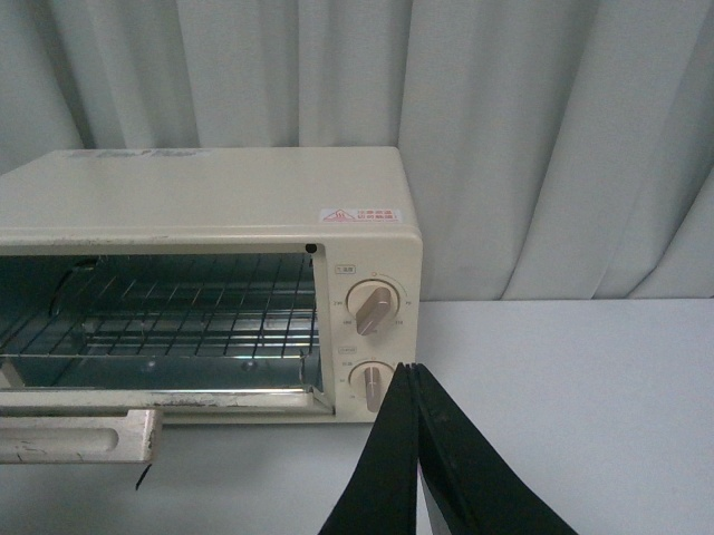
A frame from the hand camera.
Query: The surface at (372, 399) further away than the surface at (687, 110)? Return a boolean.
Result: False
Query: The surface at (616, 259) further away than the surface at (484, 455)? Return a boolean.
Result: True
Query: The surface at (379, 450) further away than the surface at (320, 430)? Return a boolean.
Result: False
Query: Find the depth of the surface at (696, 474). Report lengths in mm. Tell me briefly.
Result: Close to 364 mm.
Query: What's the distance between the surface at (320, 430) and the surface at (484, 455) (mm)? Tell me briefly.
Result: Somewhere around 350 mm.
